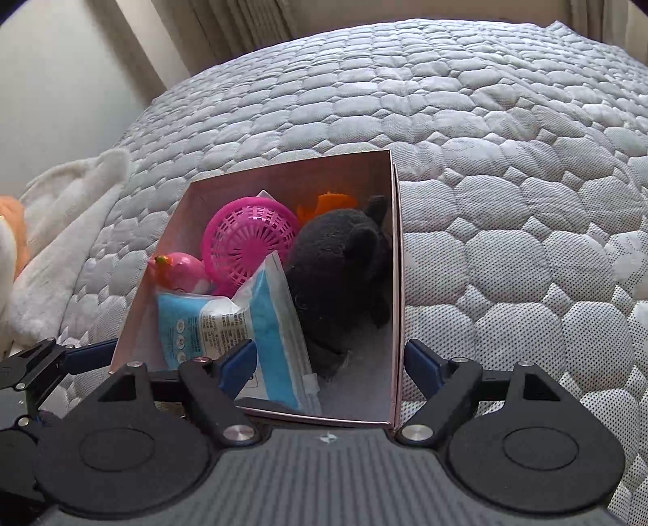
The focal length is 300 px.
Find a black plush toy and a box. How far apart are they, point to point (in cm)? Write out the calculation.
Black plush toy: pixel (338, 269), depth ≈ 16.8 cm
Box: pixel (363, 395), depth ≈ 18.0 cm
Difference in the image plane ≈ 8.1 cm
Depth difference = 18.0 − 16.8 = 1.2 cm
Straight-line distance = √(difference in the image plane² + depth difference²) = √(8.1² + 1.2²) = 8.2 cm
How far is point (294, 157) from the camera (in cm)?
35.0
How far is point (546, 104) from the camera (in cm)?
28.4
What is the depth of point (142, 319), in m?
0.195
